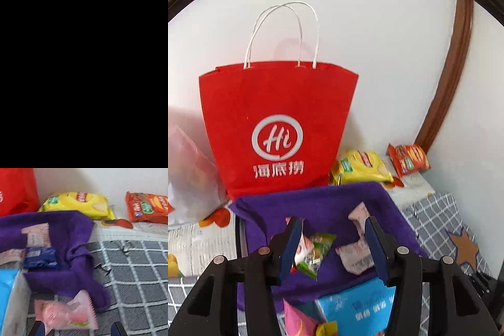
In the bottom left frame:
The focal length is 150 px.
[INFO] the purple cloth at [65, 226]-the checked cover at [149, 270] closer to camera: The checked cover.
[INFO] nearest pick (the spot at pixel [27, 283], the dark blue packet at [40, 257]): The spot at pixel [27, 283].
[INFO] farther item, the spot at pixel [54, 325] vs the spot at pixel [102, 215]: The spot at pixel [102, 215].
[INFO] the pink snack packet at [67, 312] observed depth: 16.1 cm.
